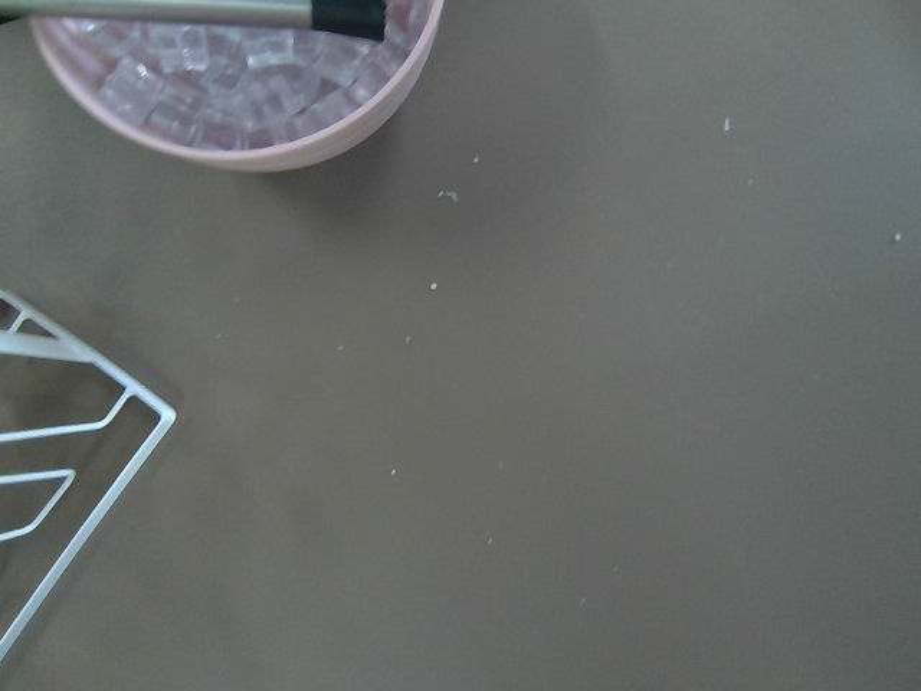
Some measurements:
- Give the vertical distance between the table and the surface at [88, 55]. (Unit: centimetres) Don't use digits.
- eight centimetres
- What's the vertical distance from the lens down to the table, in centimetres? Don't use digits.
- thirty-eight centimetres
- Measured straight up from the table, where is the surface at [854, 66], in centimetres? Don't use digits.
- zero centimetres
